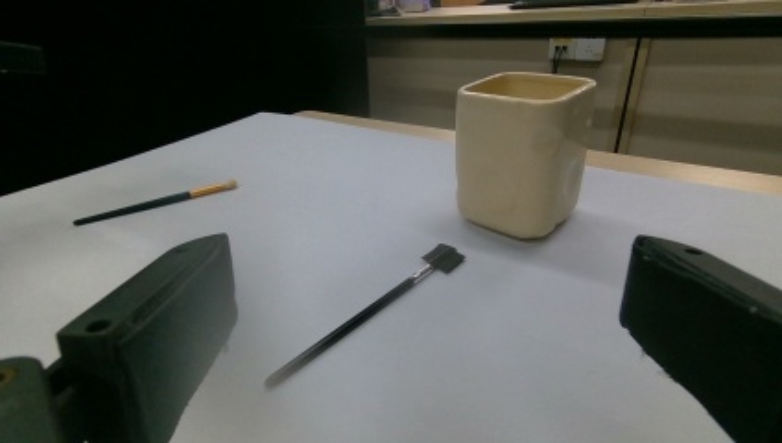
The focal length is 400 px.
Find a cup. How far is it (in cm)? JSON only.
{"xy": [524, 154], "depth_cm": 27.3}
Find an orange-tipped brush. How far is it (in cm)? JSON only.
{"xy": [157, 202], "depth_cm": 42.1}
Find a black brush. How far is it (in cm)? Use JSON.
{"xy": [366, 316], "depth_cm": 25.4}
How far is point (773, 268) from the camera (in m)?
0.263
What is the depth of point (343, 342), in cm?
23.9
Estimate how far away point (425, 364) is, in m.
0.220
